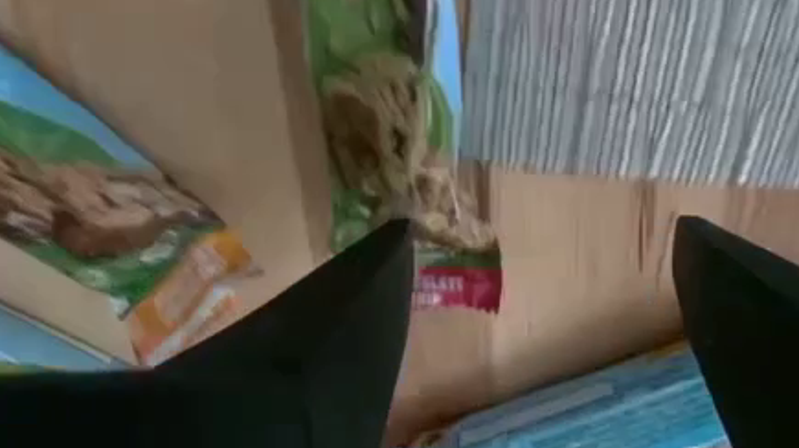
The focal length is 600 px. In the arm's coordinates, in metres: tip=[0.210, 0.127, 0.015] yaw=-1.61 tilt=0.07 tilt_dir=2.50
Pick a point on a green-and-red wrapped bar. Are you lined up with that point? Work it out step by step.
Green-and-red wrapped bar: at (371, 26)
Spot straight below the gripper: (540, 172)
Offset right in the picture ≈ -0.031 m
Offset up in the picture ≈ 0.037 m
Picture right, in the arm's axes = (cos(yaw), sin(yaw)) = (cos(-1.61), sin(-1.61)) = (-0.039, -0.999)
Picture up, in the arm's axes = (-sin(yaw), cos(yaw)) = (0.999, -0.039)
Move = offset right × picture right + offset up × picture up = -0.031 × (-0.039, -0.999) + 0.037 × (0.999, -0.039) = (0.038, 0.030) m
Target = tip + move = (0.210, 0.127) + (0.038, 0.030) = (0.248, 0.157) m
Distance to move = √(0.038² + 0.030²) = 0.048 m
Lined up (within 0.02 m)? 0.048 ≥ 0.02, so no
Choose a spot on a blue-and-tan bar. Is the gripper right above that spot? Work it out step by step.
Blue-and-tan bar: at (46, 204)
Spot straight below the gripper: (540, 172)
Offset right in the picture ≈ -0.105 m
Offset up in the picture ≈ -0.002 m
Picture right, in the arm's axes = (cos(yaw), sin(yaw)) = (cos(-1.61), sin(-1.61)) = (-0.039, -0.999)
Picture up, in the arm's axes = (-sin(yaw), cos(yaw)) = (0.999, -0.039)
Move = offset right × picture right + offset up × picture up = -0.105 × (-0.039, -0.999) + (-0.002) × (0.999, -0.039) = (0.002, 0.105) m
Target = tip + move = (0.210, 0.127) + (0.002, 0.105) = (0.212, 0.232) m
Distance to move = √(0.002² + 0.105²) = 0.105 m
Lined up (within 0.02 m)? 0.105 ≥ 0.02, so no
